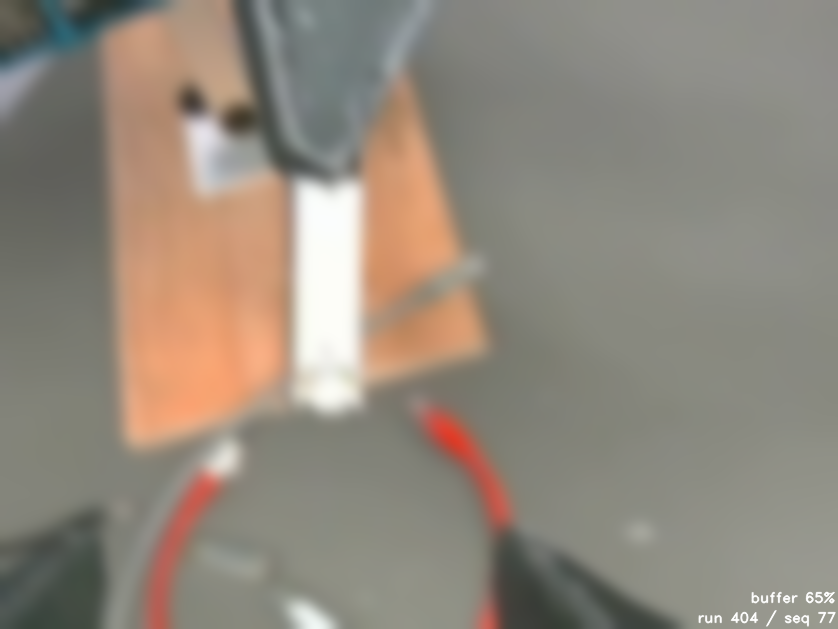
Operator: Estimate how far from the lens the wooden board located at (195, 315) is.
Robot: 23.0 in or so.
